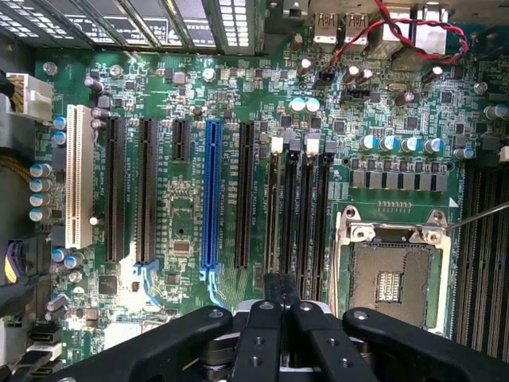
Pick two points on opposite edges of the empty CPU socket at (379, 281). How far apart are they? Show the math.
Actual size ≈ 4.9 cm
Endpoints: (351, 279), (426, 286)
Size in pixels = √((426 - 351)² + (286 - 279)²) = 75 px
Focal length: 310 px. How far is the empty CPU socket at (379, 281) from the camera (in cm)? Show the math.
Depth = focal length × actual size / size in pixels = 310 × 4.9 / 75 = 20.3 cm
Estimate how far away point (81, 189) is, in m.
0.184
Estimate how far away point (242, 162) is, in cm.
19.3
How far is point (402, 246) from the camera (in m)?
0.198
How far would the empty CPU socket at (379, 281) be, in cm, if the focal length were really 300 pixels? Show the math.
Depth = focal length × actual size / size in pixels = 300 × 4.9 / 75 = 19.6 cm
